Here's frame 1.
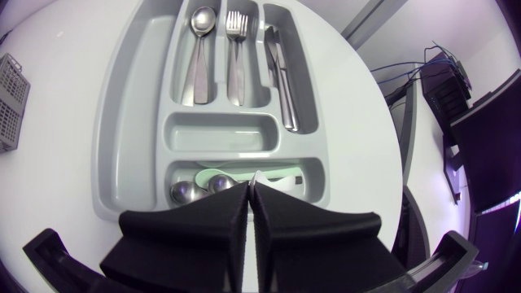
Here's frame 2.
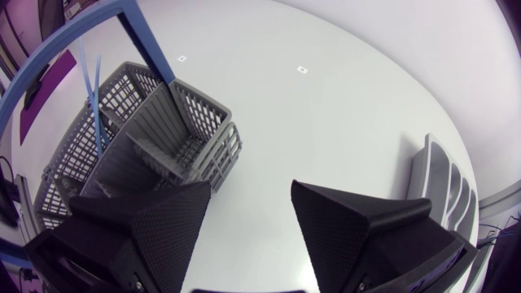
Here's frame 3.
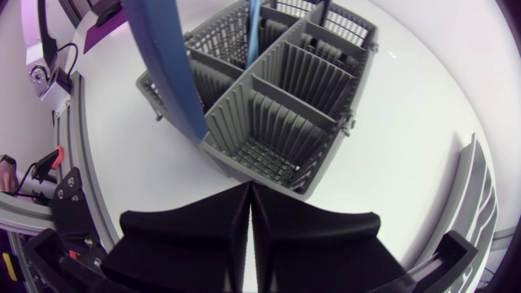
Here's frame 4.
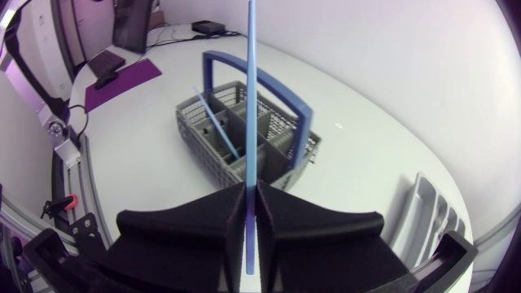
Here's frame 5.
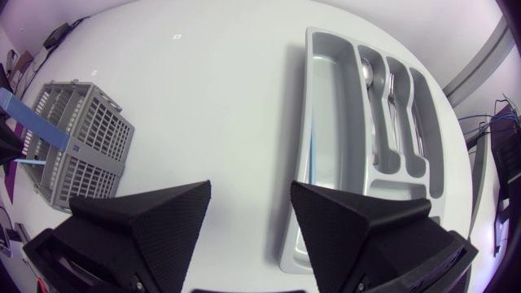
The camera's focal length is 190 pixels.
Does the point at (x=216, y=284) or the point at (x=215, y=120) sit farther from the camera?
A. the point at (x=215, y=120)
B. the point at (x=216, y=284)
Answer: A.
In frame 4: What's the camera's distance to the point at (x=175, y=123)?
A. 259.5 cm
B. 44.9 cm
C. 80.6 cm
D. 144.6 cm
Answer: B.
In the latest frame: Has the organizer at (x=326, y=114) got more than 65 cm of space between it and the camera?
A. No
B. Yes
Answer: A.
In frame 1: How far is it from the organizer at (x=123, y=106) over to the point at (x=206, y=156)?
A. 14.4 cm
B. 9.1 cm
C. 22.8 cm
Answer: A.
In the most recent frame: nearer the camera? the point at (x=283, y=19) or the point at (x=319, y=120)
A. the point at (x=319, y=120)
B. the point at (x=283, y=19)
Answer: A.
